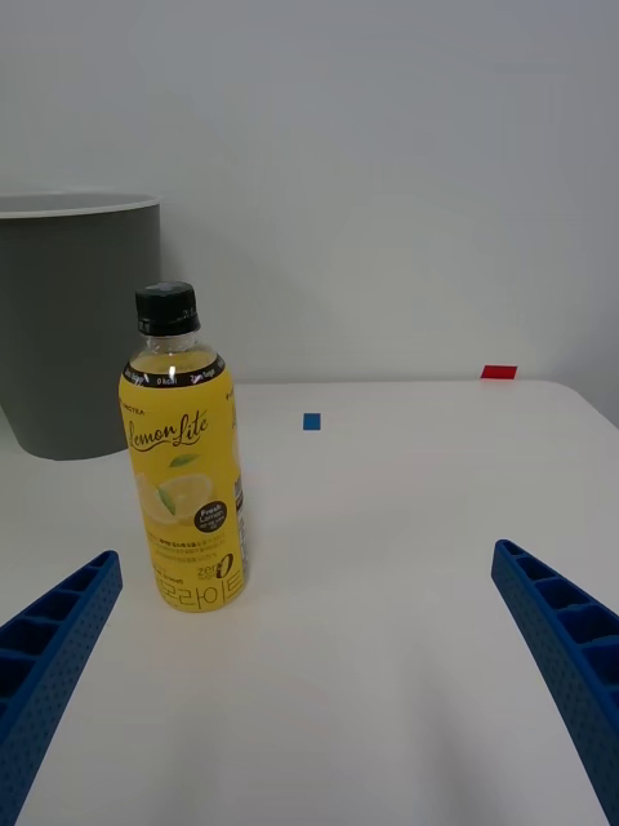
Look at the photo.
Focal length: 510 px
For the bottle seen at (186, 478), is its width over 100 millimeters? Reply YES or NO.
NO
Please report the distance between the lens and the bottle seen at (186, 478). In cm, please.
27.8
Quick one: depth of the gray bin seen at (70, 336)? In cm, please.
42.8
